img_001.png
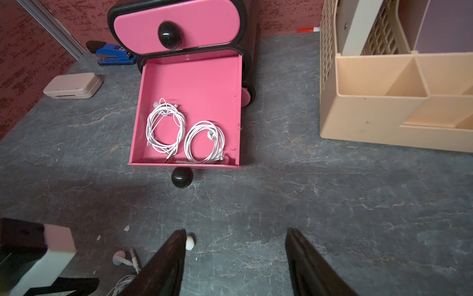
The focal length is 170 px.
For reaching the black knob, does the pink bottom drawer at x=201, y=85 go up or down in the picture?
up
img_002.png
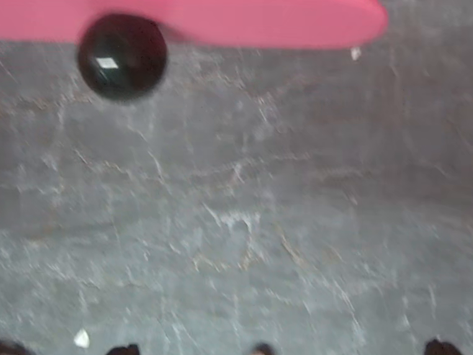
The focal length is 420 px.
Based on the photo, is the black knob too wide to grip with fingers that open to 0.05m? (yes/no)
no
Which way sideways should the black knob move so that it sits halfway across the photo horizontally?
right
